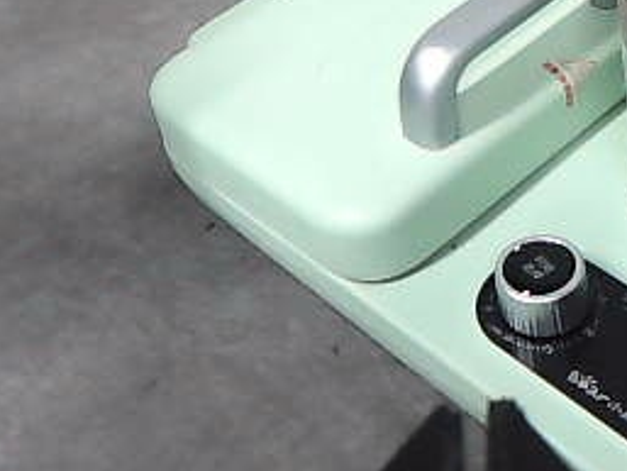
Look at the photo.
Prompt: From the camera, how far is point (240, 399)? Measure in mm. Digits only.
Response: 476

Prompt: How far from point (408, 191) is point (240, 399)? Measure in mm. Digits only.
Response: 124

Prompt: How far into the scene is point (242, 399), counting from the camera? Measure in mm. Digits only.
Response: 476

Prompt: Compute the depth of point (211, 52) in camera coordinates. Measure in mm. Digits only.
Response: 505

